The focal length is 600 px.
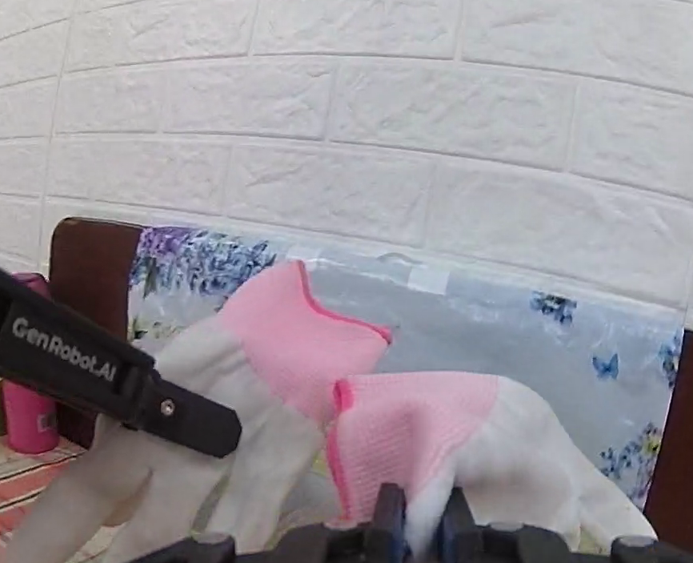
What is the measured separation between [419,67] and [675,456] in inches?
13.65

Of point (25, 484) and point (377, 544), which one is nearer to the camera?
point (377, 544)

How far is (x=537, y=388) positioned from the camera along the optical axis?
39.2 centimetres

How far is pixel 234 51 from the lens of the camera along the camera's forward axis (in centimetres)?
52.4

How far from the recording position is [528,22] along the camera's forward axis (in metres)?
0.406

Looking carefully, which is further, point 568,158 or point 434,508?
point 568,158

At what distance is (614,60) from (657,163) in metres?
0.083

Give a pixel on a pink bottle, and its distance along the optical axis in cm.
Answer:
(32, 413), 58.7 cm

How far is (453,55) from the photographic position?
17.07 inches

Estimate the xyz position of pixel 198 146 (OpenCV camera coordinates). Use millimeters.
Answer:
(-142, -130, 547)

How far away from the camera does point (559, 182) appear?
0.404 m

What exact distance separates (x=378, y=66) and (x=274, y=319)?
301 millimetres

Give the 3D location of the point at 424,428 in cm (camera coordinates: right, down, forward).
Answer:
(1.8, 3.5, 13.8)

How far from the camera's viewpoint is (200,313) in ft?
1.706

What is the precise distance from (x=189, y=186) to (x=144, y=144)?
0.081 meters

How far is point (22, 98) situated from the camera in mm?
687

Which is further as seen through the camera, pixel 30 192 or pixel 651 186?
pixel 30 192

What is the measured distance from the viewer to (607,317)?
0.375 meters
